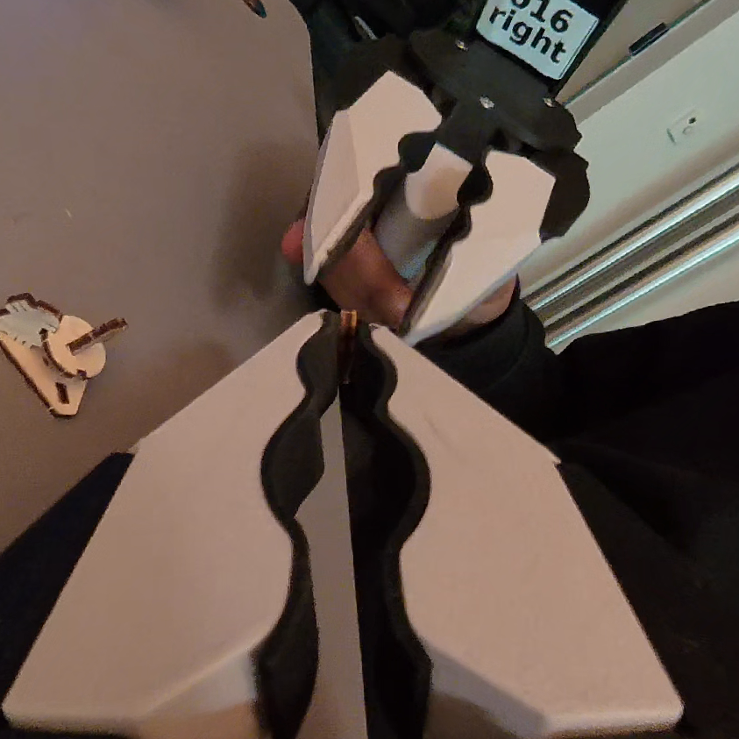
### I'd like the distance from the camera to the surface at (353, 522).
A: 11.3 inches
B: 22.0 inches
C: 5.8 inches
A: 11.3 inches

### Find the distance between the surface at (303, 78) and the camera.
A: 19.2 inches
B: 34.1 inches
A: 19.2 inches

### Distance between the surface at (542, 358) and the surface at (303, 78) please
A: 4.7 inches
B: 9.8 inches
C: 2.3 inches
B: 9.8 inches

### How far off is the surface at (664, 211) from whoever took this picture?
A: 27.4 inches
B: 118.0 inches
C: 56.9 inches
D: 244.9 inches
B: 118.0 inches

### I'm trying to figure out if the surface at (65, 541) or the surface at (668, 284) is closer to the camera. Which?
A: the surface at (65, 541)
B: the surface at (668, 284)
A: the surface at (65, 541)

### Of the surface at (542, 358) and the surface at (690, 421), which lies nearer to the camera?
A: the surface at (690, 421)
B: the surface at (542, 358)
A: the surface at (690, 421)

